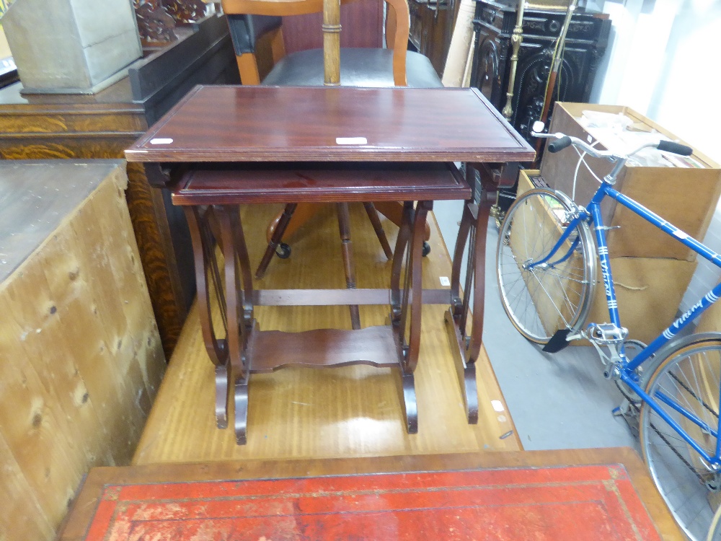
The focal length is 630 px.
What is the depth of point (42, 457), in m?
0.826
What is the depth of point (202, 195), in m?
0.851
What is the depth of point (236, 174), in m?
0.894
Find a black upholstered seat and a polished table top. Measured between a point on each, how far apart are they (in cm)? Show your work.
Black upholstered seat: at (352, 69), depth: about 127.8 cm
Polished table top: at (330, 126), depth: about 90.5 cm
Gap across the image: about 20.2 cm
Depth gap = 127.8 - 90.5 = 37.3 cm
Total distance = sqrt(gap across the image^2 + depth gap^2) = sqrt(20.2^2 + 37.3^2) = 42.4 cm
